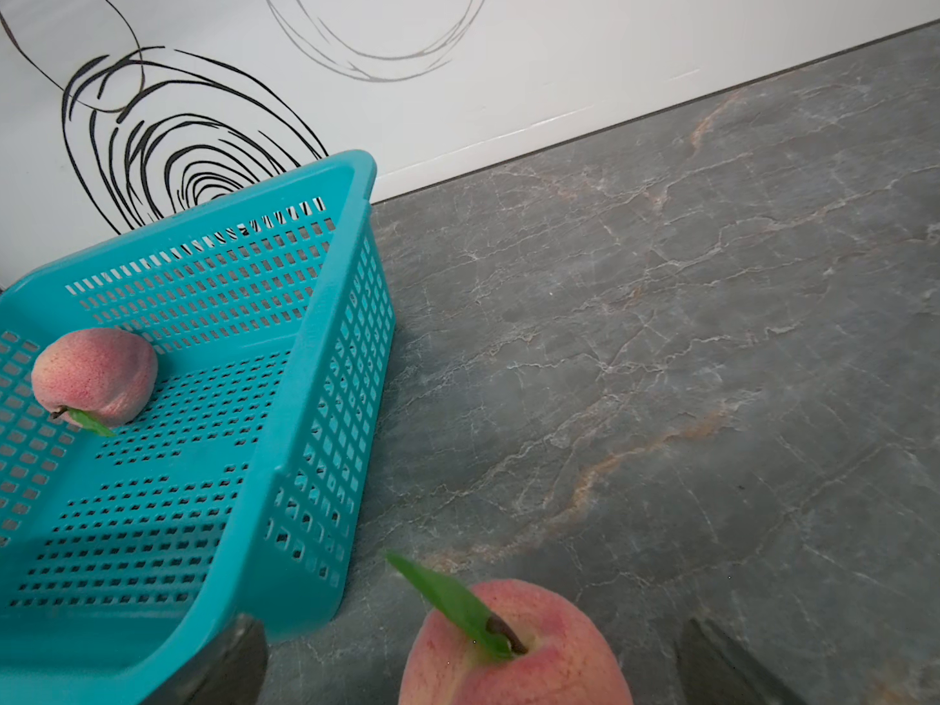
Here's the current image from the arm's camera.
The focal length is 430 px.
* **the green leaf at column 88, row 420 forward separation from the gripper tips along the tool axis:** 202mm
* **the green leaf at column 88, row 420 side relative to gripper (left/right):** Left
* **Euclidean distance to the turquoise basket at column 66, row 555 from fingertips:** 362mm
